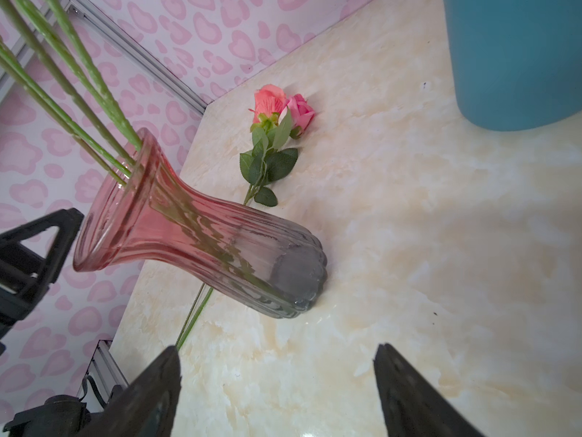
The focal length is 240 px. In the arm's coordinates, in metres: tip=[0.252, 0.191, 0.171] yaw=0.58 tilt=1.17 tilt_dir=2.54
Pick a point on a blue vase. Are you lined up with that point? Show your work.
Blue vase: at (538, 55)
Spot straight below the gripper: (407, 369)
Offset right in the picture ~ 0.144 m
Offset up in the picture ~ 0.156 m
Picture right, in the arm's axes = (cos(yaw), sin(yaw)) = (cos(0.58), sin(0.58)) = (0.836, 0.548)
Picture up, in the arm's axes = (-sin(yaw), cos(yaw)) = (-0.548, 0.836)
Move = offset right * picture right + offset up * picture up = 0.144 * (0.836, 0.548) + 0.156 * (-0.548, 0.836) = (0.035, 0.209) m
Goal = tip + move = (0.252, 0.191) + (0.035, 0.209) = (0.287, 0.400) m
Distance to move = sqrt(0.035**2 + 0.209**2) = 0.212 m
Lined up (within 0.02 m)? 0.212 >= 0.02, so no
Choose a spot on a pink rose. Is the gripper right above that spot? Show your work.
Pink rose: at (301, 110)
Spot straight below the gripper: (407, 369)
Offset right in the picture ~ -0.055 m
Offset up in the picture ~ 0.327 m
Picture right, in the arm's axes = (cos(yaw), sin(yaw)) = (cos(0.58), sin(0.58)) = (0.836, 0.548)
Picture up, in the arm's axes = (-sin(yaw), cos(yaw)) = (-0.548, 0.836)
Move = offset right * picture right + offset up * picture up = -0.055 * (0.836, 0.548) + 0.327 * (-0.548, 0.836) = (-0.225, 0.243) m
Goal = tip + move = (0.252, 0.191) + (-0.225, 0.243) = (0.027, 0.434) m
Distance to move = sqrt((-0.225)**2 + 0.243**2) = 0.331 m
Lined up (within 0.02 m)? 0.331 >= 0.02, so no
